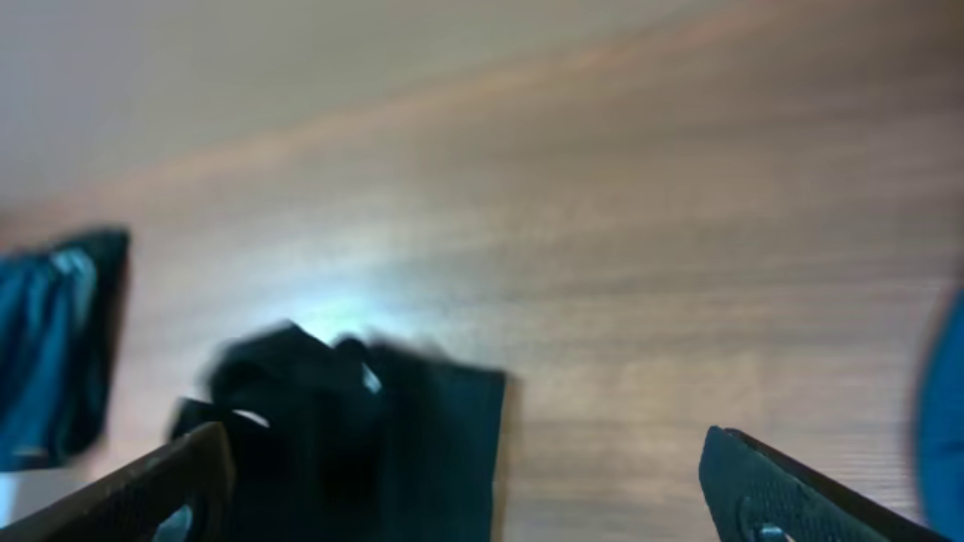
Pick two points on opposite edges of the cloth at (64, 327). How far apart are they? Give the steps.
Physical size: about 24.9 cm
Opposite edges: (64, 243), (64, 462)
Size in pixels = 462 - 243 = 219 px
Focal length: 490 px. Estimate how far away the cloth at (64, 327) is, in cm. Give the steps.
Depth = focal length * physical size / size in pixels = 490 * 24.9 / 219 = 55.7 cm
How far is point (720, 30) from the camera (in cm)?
40.6
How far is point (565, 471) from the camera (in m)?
0.366
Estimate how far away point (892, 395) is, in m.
0.309
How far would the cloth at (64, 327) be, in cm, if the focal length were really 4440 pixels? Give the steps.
Depth = focal length * physical size / size in pixels = 4440 * 24.9 / 219 = 504.8 cm
